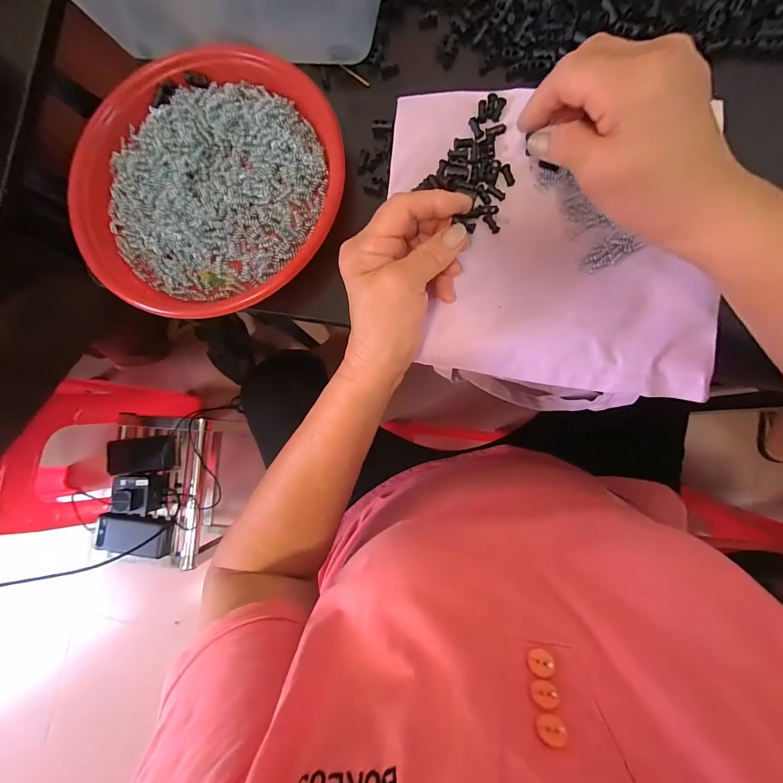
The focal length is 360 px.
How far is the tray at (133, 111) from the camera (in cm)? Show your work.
Opposite edges: (67, 182), (345, 182)
True span ~ 24.1 cm
Apparent span = 345 - 67 = 278 px
Depth = focal length * true span / apparent span = 360 * 24.1 / 278 = 31.2 cm
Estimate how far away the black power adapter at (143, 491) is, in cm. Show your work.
Opposite edges: (111, 494), (168, 494)
True span ~ 11.9 cm
Apparent span = 168 - 111 = 57 px
Depth = focal length * true span / apparent span = 360 * 11.9 / 57 = 75.2 cm
